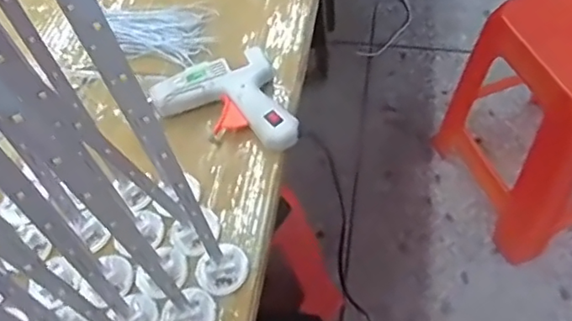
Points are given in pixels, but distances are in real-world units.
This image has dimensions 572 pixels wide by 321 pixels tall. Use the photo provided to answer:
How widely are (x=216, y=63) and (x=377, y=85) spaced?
42.10 inches

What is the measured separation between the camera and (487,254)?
124.9 cm

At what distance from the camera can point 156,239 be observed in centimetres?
46.2

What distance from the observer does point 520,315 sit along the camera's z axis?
3.865 feet

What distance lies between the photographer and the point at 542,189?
3.460 ft

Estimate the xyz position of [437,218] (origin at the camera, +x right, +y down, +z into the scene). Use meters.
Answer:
(0.350, 0.129, 1.315)

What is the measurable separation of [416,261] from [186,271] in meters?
0.922

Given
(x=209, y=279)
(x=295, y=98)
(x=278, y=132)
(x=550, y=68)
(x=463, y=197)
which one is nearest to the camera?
(x=209, y=279)

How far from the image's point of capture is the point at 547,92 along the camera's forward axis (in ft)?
3.084

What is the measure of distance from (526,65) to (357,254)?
0.594 m

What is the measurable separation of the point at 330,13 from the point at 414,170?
0.544m

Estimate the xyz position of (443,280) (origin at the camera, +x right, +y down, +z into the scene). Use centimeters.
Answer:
(34.0, 25.2, 124.6)

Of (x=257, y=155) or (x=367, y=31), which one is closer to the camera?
(x=257, y=155)

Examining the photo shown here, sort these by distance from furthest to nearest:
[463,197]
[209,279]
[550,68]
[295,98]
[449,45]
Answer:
1. [449,45]
2. [463,197]
3. [550,68]
4. [295,98]
5. [209,279]

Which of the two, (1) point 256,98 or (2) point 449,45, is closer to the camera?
(1) point 256,98

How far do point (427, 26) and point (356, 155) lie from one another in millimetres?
485

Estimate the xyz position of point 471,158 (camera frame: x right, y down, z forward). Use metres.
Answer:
(0.409, -0.008, 1.239)

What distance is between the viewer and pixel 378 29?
1.674 m

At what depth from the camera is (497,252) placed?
1243mm

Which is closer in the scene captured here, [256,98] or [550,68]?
[256,98]

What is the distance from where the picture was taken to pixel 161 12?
0.590m

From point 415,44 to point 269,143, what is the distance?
1214 mm

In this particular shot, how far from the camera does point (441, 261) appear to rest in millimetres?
1267
